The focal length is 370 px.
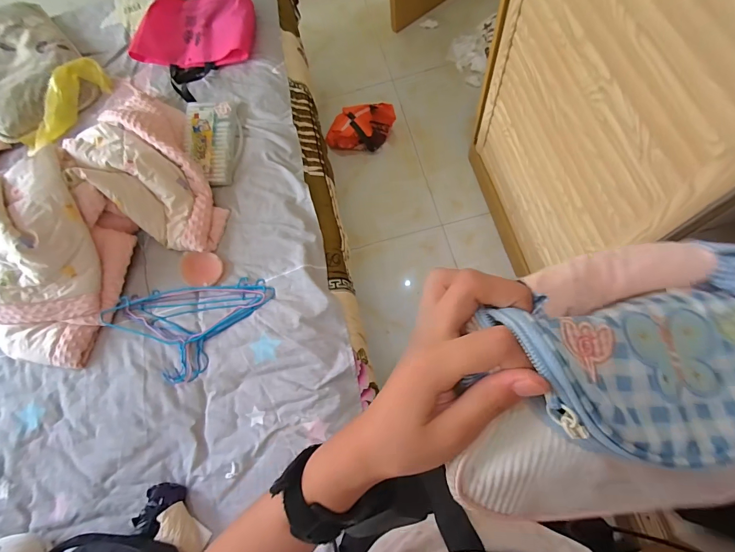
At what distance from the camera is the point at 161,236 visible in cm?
95.8

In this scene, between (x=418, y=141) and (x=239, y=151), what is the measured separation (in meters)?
0.738

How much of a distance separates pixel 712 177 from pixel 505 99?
0.659 metres

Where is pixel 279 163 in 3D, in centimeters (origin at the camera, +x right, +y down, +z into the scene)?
(-24.4, -31.1, 100.9)

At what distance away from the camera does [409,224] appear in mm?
1434

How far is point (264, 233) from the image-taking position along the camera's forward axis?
3.166 feet

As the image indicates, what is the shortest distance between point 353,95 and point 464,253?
2.932ft

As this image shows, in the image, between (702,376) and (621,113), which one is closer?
(702,376)

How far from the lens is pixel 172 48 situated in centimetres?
111.9

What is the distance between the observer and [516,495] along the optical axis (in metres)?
0.183

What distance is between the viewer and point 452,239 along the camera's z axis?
1359 millimetres

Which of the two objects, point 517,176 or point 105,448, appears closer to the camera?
point 105,448

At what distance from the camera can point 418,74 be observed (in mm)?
1561

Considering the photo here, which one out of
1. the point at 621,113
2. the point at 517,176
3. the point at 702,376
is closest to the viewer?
the point at 702,376

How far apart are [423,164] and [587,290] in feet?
4.370

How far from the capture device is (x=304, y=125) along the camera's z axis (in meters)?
1.072

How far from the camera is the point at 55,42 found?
3.601 feet

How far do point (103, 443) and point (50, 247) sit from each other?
45.4 cm

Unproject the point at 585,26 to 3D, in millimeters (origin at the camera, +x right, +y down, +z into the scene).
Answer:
(400, -457, 670)

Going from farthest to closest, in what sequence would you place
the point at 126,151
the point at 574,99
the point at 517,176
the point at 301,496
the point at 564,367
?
the point at 517,176
the point at 126,151
the point at 574,99
the point at 301,496
the point at 564,367

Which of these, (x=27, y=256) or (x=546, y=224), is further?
(x=546, y=224)

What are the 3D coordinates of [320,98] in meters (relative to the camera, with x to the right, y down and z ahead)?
(-0.220, -0.827, 1.703)

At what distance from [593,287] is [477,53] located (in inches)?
64.45
